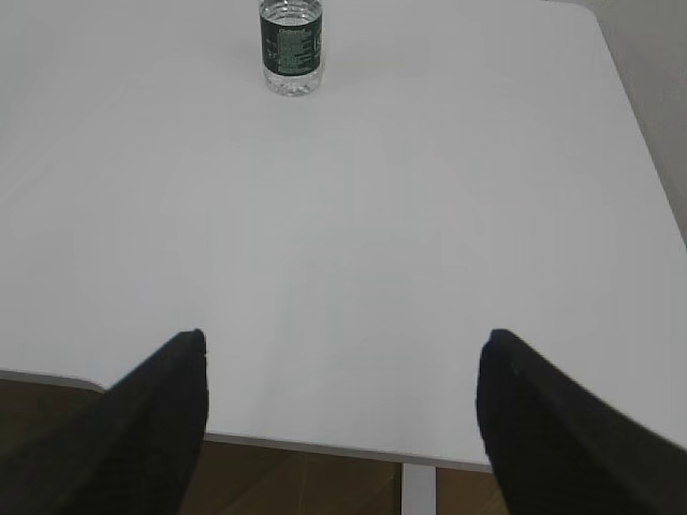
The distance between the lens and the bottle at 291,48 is 49.9 cm.
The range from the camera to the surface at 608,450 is 7.3 cm.
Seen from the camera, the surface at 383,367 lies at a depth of 36.1 cm.
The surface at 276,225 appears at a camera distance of 43.5 cm.
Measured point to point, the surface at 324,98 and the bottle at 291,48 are 6.4 cm apart.
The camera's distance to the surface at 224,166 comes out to 47.4 cm.
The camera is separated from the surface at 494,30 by 64.4 cm.
